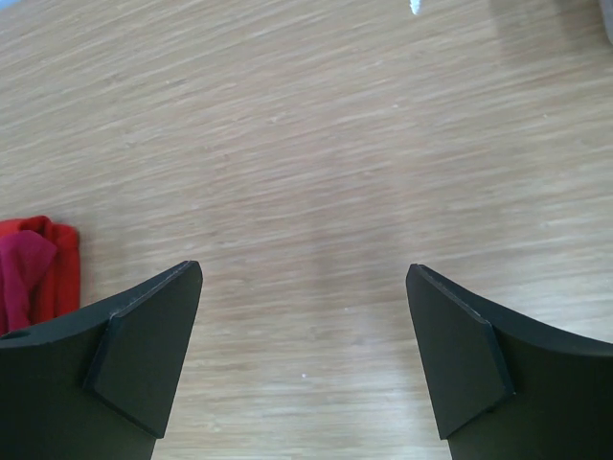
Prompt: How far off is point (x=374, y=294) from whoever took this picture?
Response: Maybe 0.276 m.

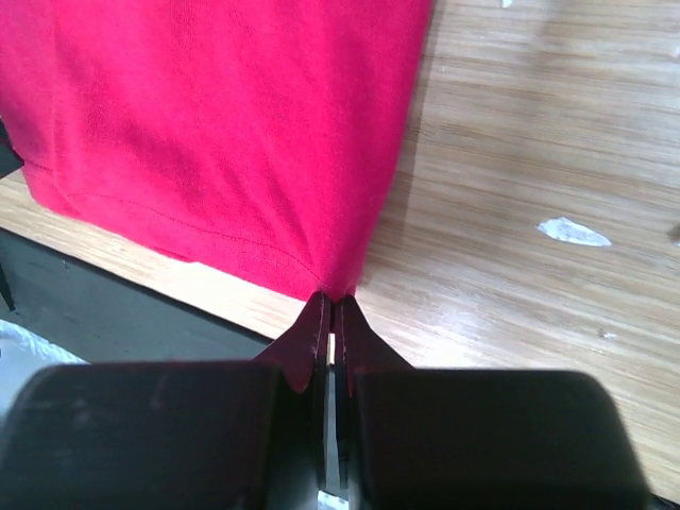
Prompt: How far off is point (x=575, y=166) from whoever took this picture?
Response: Maybe 0.105 m.

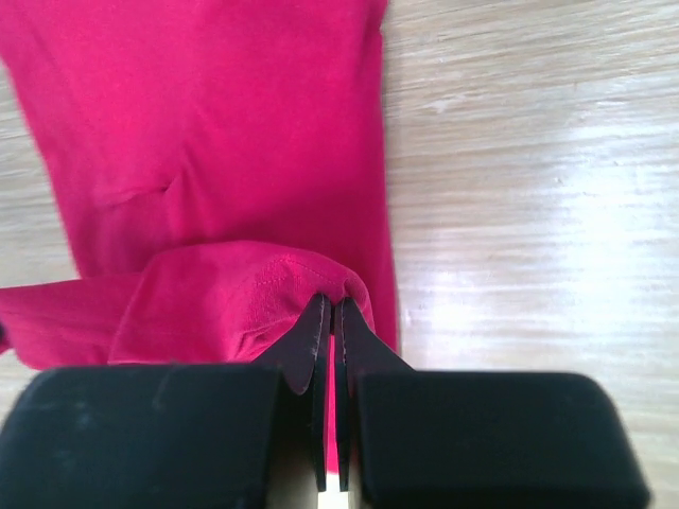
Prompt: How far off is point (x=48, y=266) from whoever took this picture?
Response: Maybe 0.281 m.

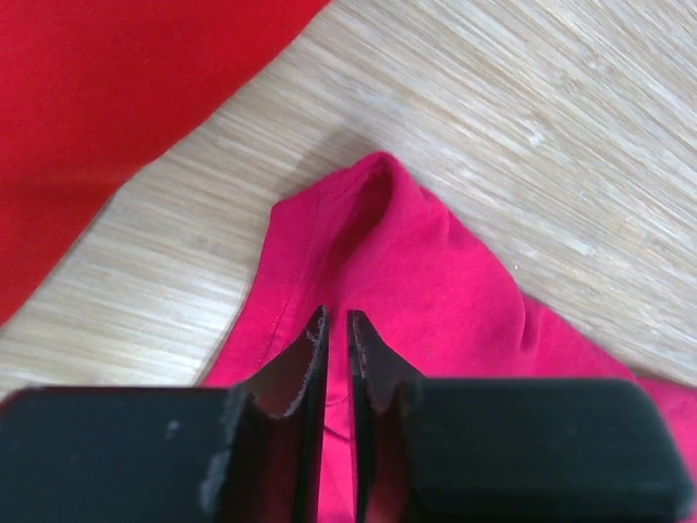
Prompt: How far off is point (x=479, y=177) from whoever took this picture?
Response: Maybe 0.167 m.

